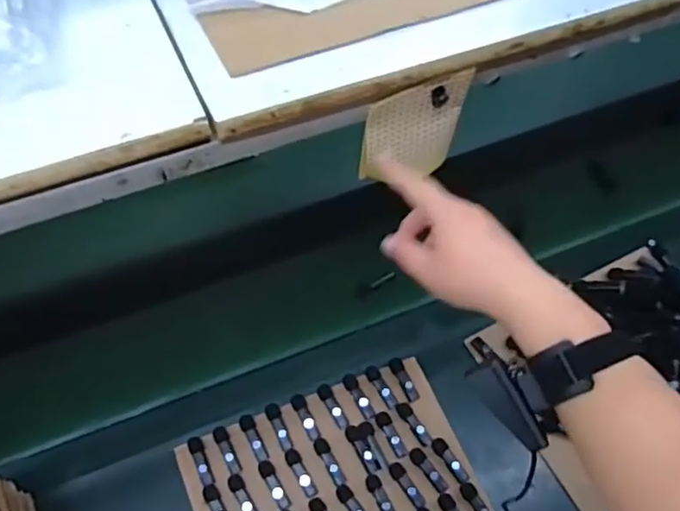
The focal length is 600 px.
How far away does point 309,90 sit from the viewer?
1.589 feet

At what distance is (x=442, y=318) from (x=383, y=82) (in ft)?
1.487

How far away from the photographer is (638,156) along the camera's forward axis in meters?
1.046

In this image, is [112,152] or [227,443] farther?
[227,443]

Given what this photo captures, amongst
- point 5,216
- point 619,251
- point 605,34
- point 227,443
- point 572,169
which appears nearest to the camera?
point 5,216

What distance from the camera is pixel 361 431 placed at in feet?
2.552

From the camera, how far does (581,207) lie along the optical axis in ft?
3.417

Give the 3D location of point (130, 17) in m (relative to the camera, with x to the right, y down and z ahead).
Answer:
(-0.169, -0.187, 0.514)

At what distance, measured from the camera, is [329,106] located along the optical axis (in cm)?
49.4

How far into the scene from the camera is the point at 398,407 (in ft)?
2.606

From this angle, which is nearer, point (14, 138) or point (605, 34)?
point (14, 138)

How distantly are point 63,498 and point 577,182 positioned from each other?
3.033ft

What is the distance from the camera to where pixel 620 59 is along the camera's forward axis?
5.195 feet

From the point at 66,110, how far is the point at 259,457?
476mm

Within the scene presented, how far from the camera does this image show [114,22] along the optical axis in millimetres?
505

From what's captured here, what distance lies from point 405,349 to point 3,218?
549 mm

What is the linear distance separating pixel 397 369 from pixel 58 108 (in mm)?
536

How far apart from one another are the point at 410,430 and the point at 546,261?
14.54 inches

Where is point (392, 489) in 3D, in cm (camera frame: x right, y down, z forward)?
(6.7, 30.2, 73.8)

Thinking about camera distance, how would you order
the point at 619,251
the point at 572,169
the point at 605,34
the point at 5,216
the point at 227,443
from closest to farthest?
the point at 5,216, the point at 605,34, the point at 227,443, the point at 619,251, the point at 572,169

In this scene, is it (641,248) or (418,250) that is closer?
(418,250)

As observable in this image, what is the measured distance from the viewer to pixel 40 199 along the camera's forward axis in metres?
0.440

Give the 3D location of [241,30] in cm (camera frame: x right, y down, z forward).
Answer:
(-8.1, -17.8, 52.0)
